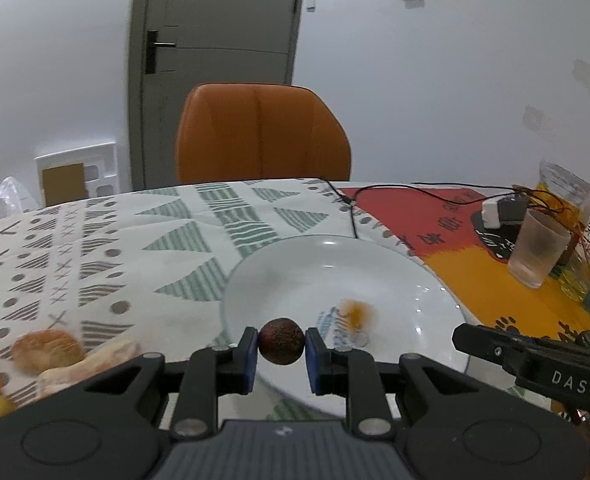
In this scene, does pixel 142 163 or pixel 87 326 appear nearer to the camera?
pixel 87 326

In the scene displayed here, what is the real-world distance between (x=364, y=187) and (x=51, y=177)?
4.924 feet

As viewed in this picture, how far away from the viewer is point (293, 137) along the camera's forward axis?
80.5 centimetres

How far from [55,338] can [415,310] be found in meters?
0.314

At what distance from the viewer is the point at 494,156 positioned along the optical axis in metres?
0.715

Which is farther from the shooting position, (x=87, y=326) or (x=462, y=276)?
(x=462, y=276)

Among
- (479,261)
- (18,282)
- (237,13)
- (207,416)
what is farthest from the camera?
(237,13)

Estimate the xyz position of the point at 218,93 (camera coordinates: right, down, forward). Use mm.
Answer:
(-179, -352, 678)

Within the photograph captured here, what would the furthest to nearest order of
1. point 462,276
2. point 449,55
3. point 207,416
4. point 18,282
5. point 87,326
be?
point 449,55, point 462,276, point 18,282, point 87,326, point 207,416

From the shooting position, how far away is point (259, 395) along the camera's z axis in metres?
0.198

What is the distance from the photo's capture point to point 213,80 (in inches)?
56.63

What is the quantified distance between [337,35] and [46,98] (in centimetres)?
141.9

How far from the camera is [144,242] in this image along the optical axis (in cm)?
33.1

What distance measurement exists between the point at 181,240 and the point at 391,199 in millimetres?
389

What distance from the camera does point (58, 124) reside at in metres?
1.154

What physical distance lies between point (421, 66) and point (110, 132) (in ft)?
4.634

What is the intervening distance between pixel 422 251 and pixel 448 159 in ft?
1.966

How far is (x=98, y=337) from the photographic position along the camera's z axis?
0.212 meters

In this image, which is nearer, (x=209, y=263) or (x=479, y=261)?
(x=209, y=263)

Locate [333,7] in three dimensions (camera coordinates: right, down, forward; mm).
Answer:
(190, -1093, 1172)

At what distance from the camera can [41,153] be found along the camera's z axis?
3.830 feet

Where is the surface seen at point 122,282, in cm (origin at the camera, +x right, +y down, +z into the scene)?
(-16.5, 3.8, 26.8)

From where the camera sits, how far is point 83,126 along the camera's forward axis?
1.234 metres
